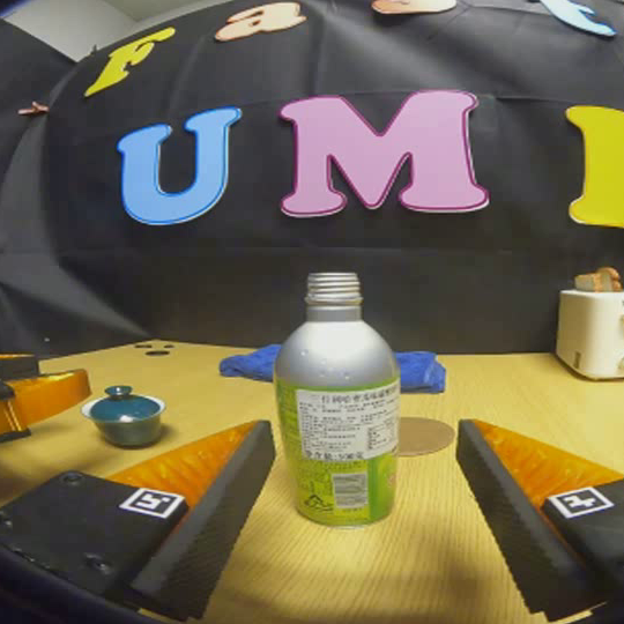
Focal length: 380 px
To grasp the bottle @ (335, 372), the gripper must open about 6.5 cm.
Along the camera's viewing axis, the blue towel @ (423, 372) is 52.1 cm out.
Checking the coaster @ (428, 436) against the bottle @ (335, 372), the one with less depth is the bottle.
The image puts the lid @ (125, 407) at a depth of 31.2 cm.
